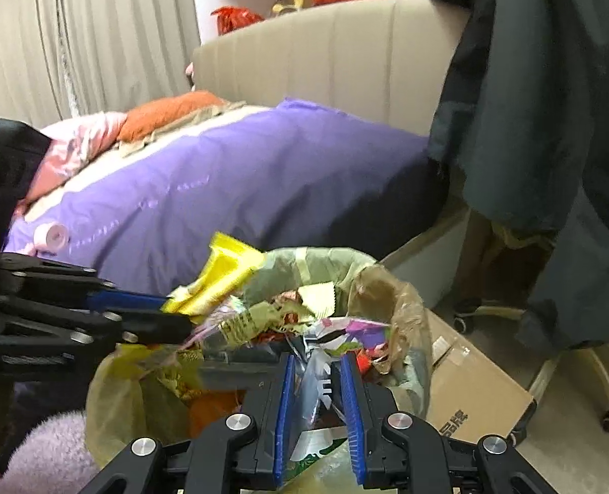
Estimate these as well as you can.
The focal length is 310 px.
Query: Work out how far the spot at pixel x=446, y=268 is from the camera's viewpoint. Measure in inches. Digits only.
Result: 31.4
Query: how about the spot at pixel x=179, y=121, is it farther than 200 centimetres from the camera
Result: No
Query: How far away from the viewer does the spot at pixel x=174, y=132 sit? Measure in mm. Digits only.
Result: 928
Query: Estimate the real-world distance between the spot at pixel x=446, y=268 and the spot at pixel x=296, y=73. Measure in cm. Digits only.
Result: 72.9
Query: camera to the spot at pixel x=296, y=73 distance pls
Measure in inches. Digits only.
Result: 33.8
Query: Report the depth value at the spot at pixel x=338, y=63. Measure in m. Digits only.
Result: 0.718
